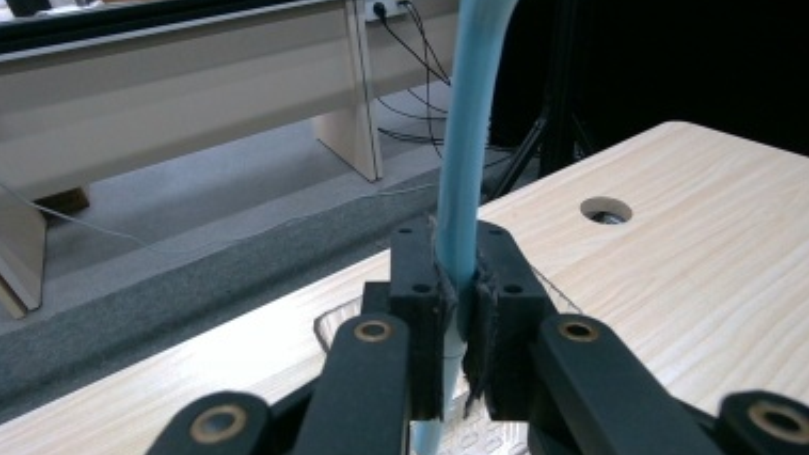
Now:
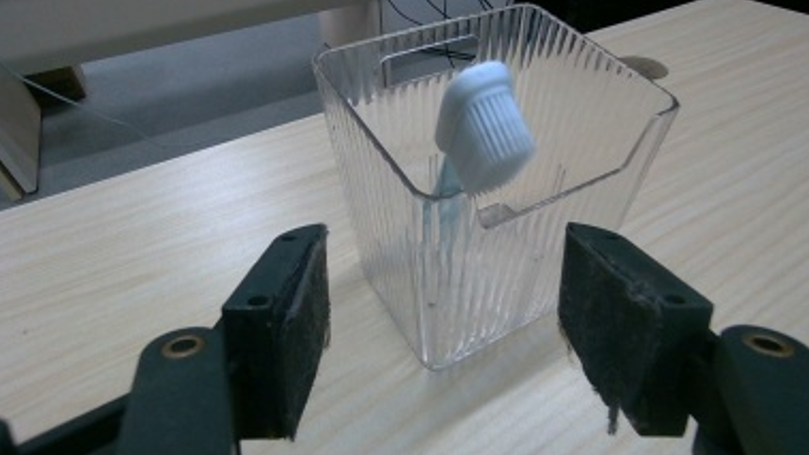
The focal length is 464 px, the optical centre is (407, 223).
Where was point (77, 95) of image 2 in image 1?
[82, 204]
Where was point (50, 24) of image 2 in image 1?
[60, 151]
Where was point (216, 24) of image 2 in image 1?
[215, 137]
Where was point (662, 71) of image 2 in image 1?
[627, 211]
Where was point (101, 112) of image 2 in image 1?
[103, 224]
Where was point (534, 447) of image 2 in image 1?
out of view
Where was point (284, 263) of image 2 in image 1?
on the gripper
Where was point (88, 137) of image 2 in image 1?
[91, 248]
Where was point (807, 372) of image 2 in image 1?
on the gripper
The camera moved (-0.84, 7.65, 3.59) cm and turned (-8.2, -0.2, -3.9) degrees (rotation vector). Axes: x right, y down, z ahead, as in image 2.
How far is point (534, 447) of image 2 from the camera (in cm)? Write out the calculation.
Match in image 1: out of view, so can't triangulate
Estimated depth ≈ 17.8 cm
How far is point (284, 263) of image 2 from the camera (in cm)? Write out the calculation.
Match in image 1: it moves with the camera, so can't triangulate
Estimated depth ≈ 8.4 cm
